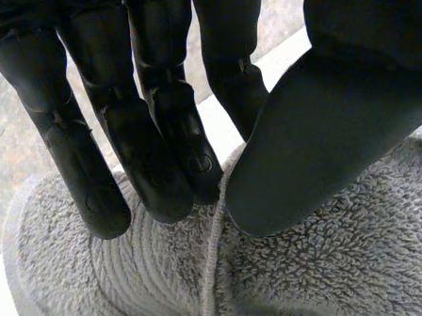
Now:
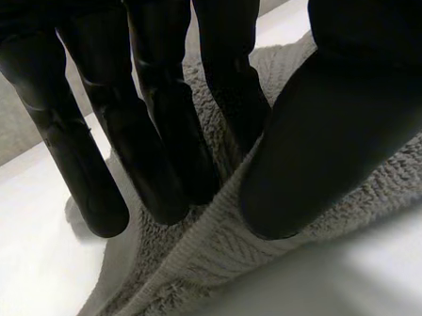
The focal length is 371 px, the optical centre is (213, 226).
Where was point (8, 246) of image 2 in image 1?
out of view
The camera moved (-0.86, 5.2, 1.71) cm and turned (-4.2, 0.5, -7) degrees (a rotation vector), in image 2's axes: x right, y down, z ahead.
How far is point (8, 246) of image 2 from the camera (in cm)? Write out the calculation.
Same point in image 1: out of view, so can't triangulate
Depth by eye ≈ 29.0 cm
